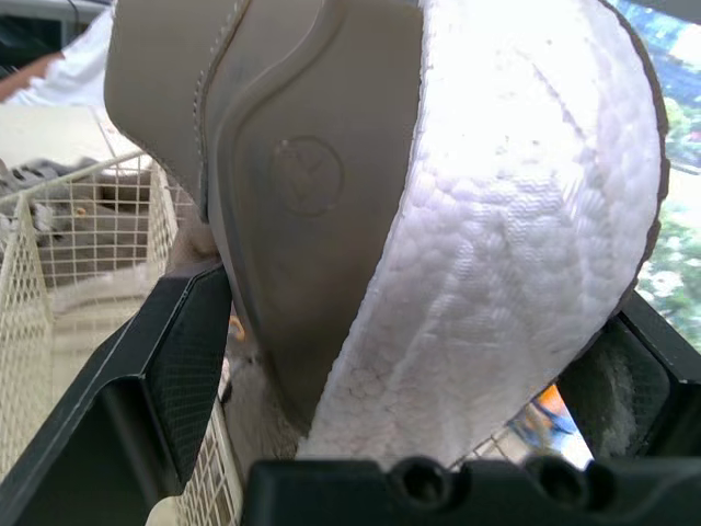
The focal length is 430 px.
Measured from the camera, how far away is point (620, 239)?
62 mm

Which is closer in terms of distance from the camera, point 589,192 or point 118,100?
point 589,192

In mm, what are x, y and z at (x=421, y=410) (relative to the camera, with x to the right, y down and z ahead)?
(12, 25, 71)

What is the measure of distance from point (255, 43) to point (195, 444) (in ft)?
0.231

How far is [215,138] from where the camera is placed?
7.8 cm

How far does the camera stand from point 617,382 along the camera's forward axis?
0.070 m

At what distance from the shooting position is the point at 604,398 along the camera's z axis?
73 mm

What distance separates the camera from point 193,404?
74 millimetres

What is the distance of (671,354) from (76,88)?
1050 millimetres

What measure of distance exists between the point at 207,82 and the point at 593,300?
0.252ft

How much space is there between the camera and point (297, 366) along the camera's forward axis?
0.270 ft

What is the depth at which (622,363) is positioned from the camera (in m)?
0.069

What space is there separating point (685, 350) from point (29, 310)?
1.322 ft

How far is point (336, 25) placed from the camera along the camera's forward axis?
66 mm

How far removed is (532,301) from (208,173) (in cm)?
6.2

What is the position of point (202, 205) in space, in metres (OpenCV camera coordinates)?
(-0.030, -0.012, 0.088)

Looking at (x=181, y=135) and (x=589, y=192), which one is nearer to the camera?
(x=589, y=192)

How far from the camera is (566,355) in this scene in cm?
7.0

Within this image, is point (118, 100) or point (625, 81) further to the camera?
point (118, 100)

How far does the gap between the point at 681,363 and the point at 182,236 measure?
0.330ft

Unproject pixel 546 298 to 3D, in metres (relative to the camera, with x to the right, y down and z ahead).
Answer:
(0.029, 0.005, 0.062)
